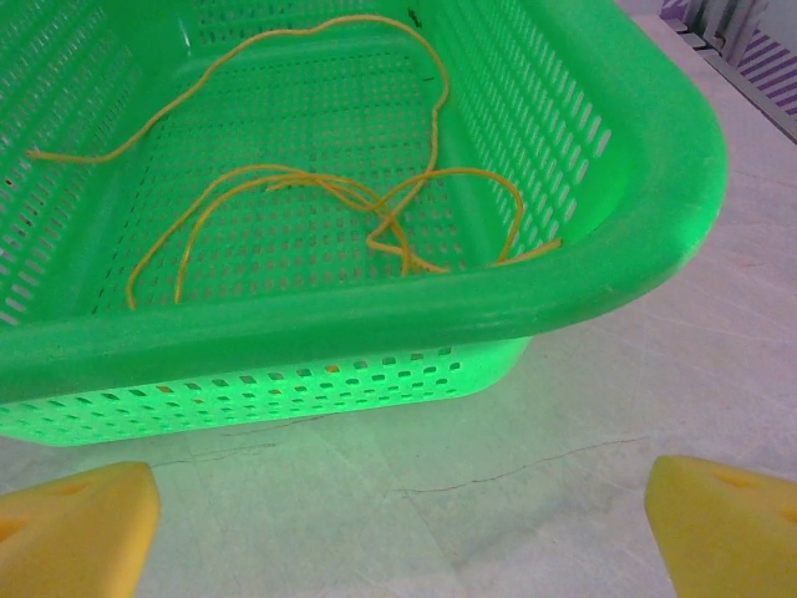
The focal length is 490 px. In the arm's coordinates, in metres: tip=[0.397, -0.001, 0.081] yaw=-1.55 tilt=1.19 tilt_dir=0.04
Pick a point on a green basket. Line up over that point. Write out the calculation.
Green basket: pixel (297, 323)
Spot straight below the gripper: (415, 574)
Gap right in the picture ≈ -0.016 m
Gap up in the picture ≈ 0.017 m
Picture right, in the arm's axes = (cos(yaw), sin(yaw)) = (cos(-1.55), sin(-1.55)) = (0.021, -1.000)
Picture up, in the arm's axes = (-sin(yaw), cos(yaw)) = (1.000, 0.021)
Move = gap right × picture right + gap up × picture up = -0.016 × (0.021, -1.000) + 0.017 × (1.000, 0.021) = (0.017, 0.016) m
New position = tip + move = (0.397, -0.001) + (0.017, 0.016) = (0.414, 0.015) m
Length of the move = √(0.017² + 0.016²) = 0.023 m
Lined up to begin with (within 0.02 m)? 0.023 ≥ 0.02, so no
